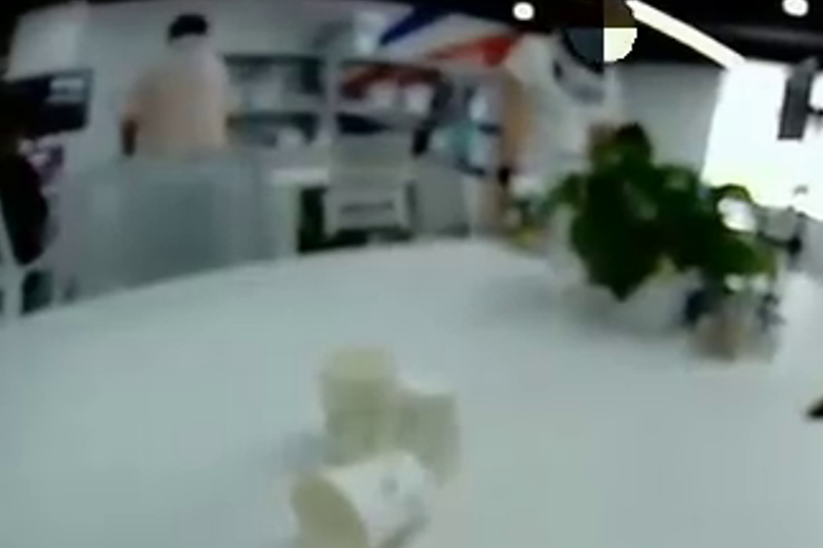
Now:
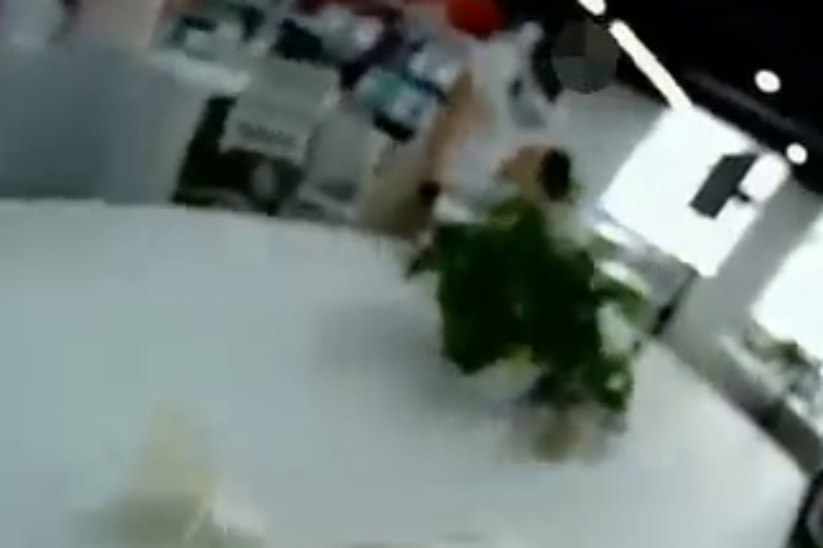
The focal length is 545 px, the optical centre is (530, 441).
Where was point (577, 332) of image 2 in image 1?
[706, 224]
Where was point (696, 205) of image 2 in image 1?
[784, 136]
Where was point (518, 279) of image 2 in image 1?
[633, 191]
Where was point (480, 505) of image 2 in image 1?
[666, 396]
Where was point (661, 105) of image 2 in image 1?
[715, 70]
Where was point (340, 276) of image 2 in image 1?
[477, 269]
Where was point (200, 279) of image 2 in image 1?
[347, 292]
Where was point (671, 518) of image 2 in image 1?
out of view
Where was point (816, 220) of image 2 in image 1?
out of view
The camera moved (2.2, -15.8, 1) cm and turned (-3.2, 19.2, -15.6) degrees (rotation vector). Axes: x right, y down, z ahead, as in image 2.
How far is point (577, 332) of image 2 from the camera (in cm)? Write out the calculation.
Match in image 1: (706, 224)
Lens distortion: too large to triangulate
Depth by eye ≈ 76.0 cm
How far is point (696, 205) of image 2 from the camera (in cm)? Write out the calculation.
Match in image 1: (784, 136)
Lens distortion: too large to triangulate
Depth by eye ≈ 210.6 cm
